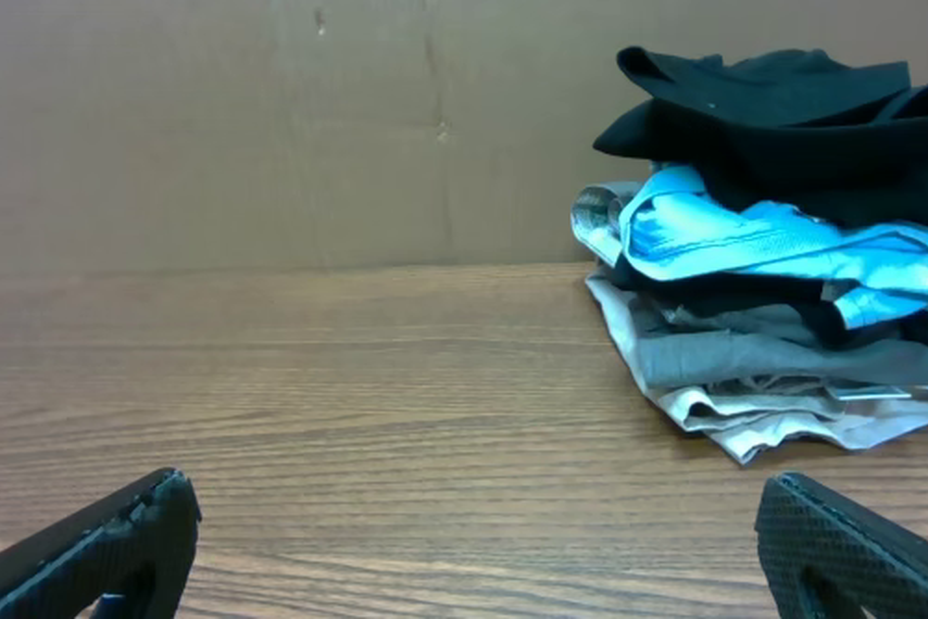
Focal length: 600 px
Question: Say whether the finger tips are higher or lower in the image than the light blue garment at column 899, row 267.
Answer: In the image, the finger tips appear lower than the light blue garment at column 899, row 267.

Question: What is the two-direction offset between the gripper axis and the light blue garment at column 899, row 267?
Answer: It's 0.224 meters to the right and 0.053 meters down in the gripper's frame.

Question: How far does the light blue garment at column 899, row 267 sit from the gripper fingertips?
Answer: 0.320 meters, roughly.

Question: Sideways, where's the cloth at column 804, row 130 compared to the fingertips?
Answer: 0.160 meters to the right, roughly.

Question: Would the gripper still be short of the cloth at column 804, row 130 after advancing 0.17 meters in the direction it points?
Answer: yes

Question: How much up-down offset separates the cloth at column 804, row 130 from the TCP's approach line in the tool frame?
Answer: Approximately 0.017 meters up.

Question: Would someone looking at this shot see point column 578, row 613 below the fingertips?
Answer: Yes.

